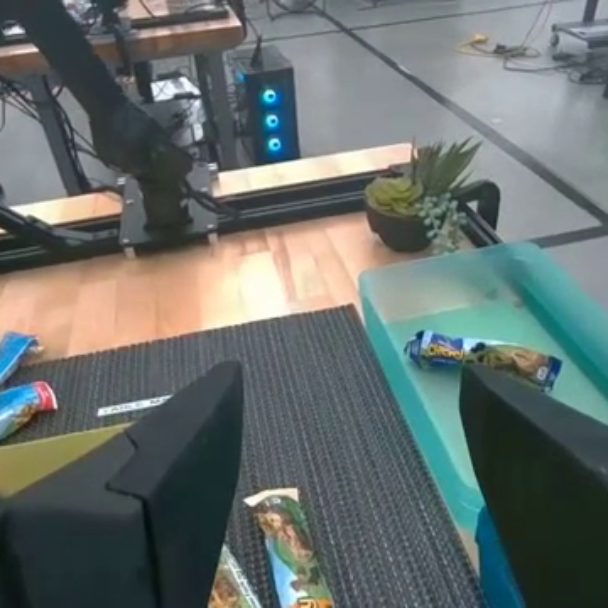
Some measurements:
In the gripper's frame of reference, is the wrapper near [293, 575] up or down from the jaws' axis, and how much?

down by 23.2 cm

Ignoring left-right and up-down, how far ahead of the fingers along the gripper's axis is the wrapper near [293, 575]?

16.8 cm

Gripper needs to go left or right to reach the wrapper near [293, 575]?

left

